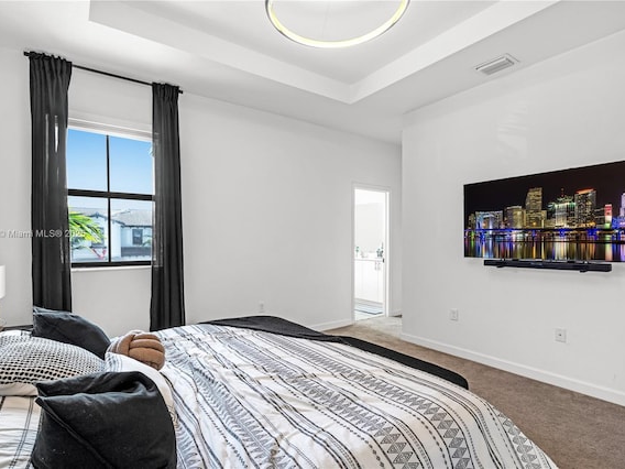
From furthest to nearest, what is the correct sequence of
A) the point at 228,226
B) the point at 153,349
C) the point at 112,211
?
1. the point at 228,226
2. the point at 112,211
3. the point at 153,349

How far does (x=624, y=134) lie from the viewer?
2.84m

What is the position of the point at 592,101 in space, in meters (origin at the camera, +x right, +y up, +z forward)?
(2.25, 1.07, 2.99)

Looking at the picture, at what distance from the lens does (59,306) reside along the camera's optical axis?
2.87 m

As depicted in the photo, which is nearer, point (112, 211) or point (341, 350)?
point (341, 350)

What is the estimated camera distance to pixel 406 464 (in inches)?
43.1

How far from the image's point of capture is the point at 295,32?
308 cm

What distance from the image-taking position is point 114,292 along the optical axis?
3326 mm

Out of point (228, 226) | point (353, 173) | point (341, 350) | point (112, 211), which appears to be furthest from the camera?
point (353, 173)

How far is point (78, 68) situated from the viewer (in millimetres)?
3132

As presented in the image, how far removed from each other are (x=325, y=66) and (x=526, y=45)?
176 centimetres

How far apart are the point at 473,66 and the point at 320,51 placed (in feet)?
4.58

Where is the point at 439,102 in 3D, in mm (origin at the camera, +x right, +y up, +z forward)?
(1420, 1478, 4094)

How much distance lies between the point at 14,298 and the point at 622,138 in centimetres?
498

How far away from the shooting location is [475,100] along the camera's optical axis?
12.4 ft

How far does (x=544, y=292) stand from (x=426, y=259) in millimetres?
1244

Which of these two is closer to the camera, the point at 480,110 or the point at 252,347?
the point at 252,347

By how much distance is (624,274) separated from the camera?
282 centimetres

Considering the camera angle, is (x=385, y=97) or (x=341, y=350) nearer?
(x=341, y=350)

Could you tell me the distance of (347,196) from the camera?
523 centimetres

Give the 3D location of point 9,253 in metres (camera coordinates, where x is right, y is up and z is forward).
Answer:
(-2.48, -0.16, 2.82)

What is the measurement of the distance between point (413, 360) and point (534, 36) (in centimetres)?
263

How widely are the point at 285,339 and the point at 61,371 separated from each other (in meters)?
1.22
